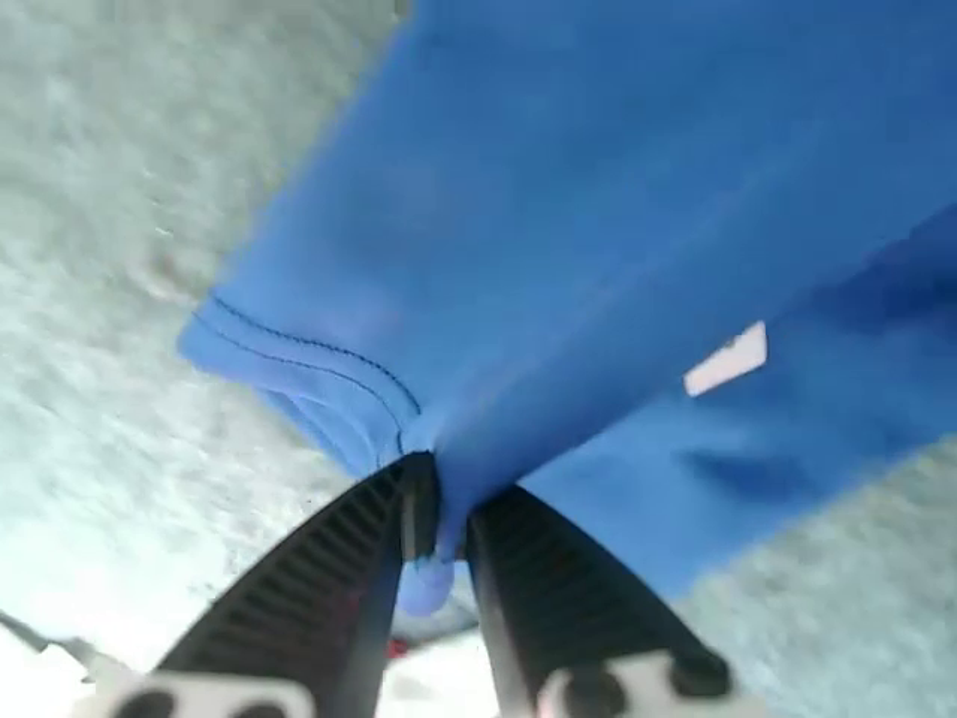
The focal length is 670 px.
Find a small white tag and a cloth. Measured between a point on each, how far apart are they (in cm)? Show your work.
Small white tag: pixel (742, 355), depth ~ 16.1 cm
Cloth: pixel (562, 193), depth ~ 15.3 cm
Difference across the image ~ 5.7 cm
Depth difference = 16.1 - 15.3 = 0.8 cm
Total distance = sqrt(difference across the image**2 + depth difference**2) = sqrt(5.7**2 + 0.8**2) = 5.8 cm
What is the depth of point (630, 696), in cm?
7.3
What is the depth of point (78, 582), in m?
0.219
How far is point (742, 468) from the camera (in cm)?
17.0
